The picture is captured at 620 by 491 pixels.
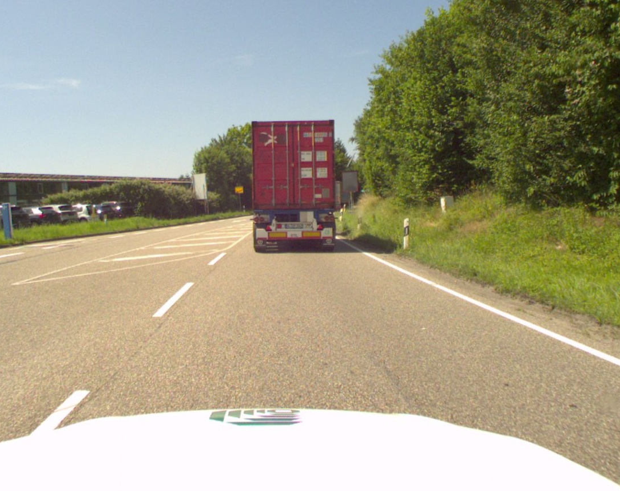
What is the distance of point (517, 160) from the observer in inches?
609

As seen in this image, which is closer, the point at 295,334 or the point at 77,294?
the point at 295,334

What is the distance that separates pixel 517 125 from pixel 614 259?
5252 mm

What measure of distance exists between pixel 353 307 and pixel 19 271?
28.7 feet

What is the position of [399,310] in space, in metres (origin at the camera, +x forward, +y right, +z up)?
(7.90, 1.17, -0.86)

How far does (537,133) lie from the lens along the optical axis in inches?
578

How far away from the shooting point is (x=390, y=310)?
7890mm

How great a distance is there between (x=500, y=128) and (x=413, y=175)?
30.9 ft

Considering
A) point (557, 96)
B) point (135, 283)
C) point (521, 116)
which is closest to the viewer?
point (135, 283)

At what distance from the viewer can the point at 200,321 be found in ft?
23.6

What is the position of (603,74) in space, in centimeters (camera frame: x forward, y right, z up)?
(1197, 595, 351)

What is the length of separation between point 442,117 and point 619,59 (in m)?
10.0

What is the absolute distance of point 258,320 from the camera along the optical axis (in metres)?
7.23

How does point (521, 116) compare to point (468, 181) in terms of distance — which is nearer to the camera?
point (521, 116)

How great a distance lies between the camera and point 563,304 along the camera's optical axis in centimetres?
809

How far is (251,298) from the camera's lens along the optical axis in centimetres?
876

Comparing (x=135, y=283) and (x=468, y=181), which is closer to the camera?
(x=135, y=283)

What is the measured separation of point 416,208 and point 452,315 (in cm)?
2058

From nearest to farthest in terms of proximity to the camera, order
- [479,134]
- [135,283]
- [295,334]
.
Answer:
[295,334], [135,283], [479,134]

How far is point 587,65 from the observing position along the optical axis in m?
12.0

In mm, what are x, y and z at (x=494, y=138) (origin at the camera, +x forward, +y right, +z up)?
(18008, 5676, 3363)

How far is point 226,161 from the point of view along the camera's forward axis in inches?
2626

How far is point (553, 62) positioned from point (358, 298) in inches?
323
